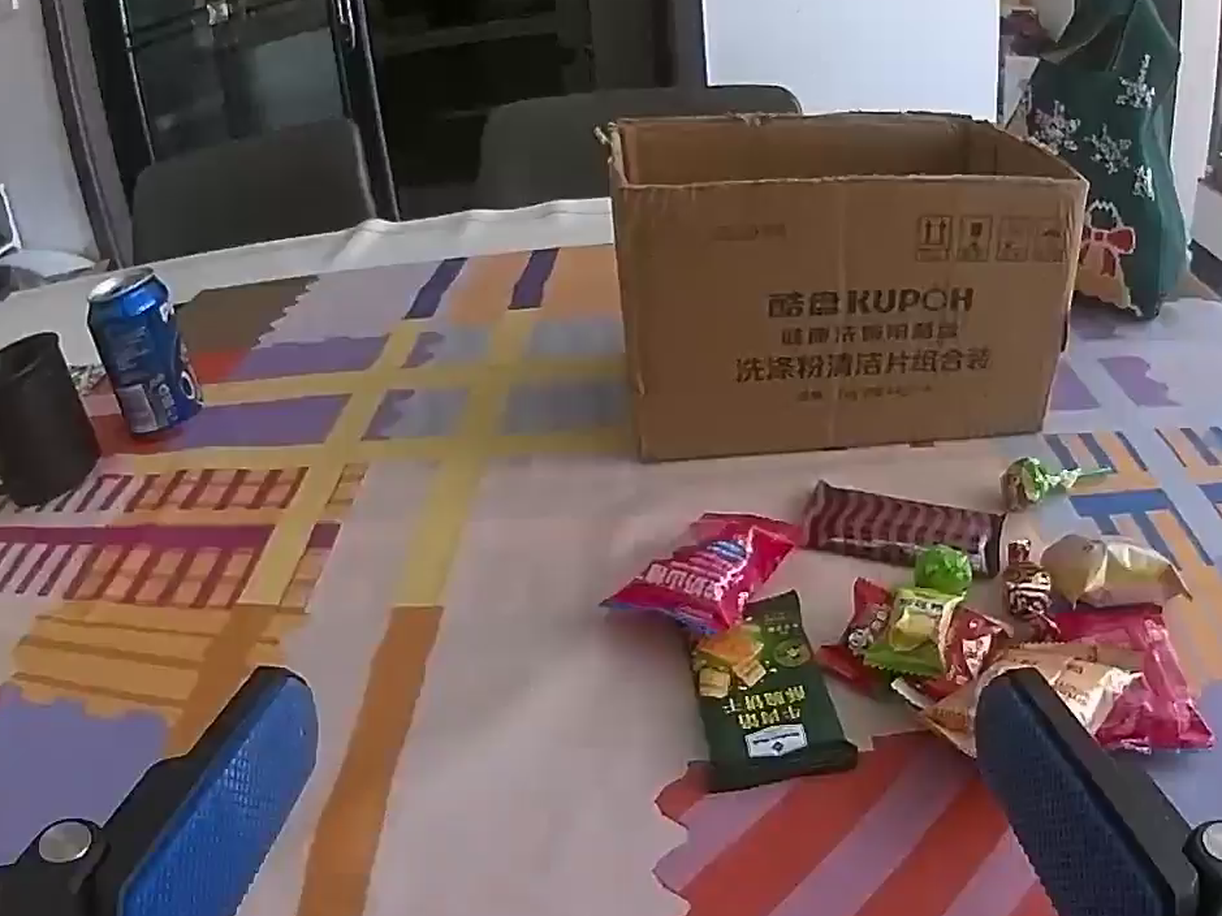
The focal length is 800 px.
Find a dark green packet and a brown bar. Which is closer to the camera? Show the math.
Dark green packet: at (767, 694), depth ≈ 27.6 cm
Brown bar: at (901, 532), depth ≈ 34.5 cm
Depths: 27.6 < 34.5
Closer: dark green packet
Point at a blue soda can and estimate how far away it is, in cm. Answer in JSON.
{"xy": [139, 355], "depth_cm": 45.3}
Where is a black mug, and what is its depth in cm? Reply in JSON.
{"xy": [24, 419], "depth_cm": 40.7}
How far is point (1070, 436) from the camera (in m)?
0.41
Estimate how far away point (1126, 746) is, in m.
0.23
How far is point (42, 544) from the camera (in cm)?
39.4
